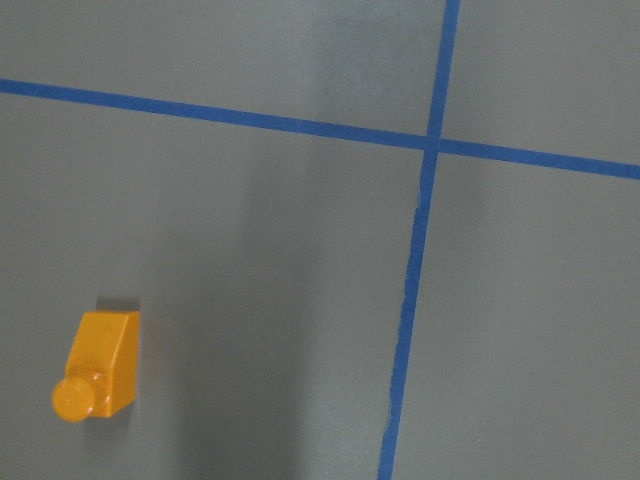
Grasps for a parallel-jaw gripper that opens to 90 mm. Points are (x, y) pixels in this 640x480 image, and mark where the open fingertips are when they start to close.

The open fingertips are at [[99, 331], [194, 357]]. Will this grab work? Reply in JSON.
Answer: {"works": false, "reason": "slips"}

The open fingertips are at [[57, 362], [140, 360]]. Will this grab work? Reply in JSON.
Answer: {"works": true}

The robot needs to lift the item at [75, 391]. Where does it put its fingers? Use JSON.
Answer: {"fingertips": [[58, 359], [137, 363]]}

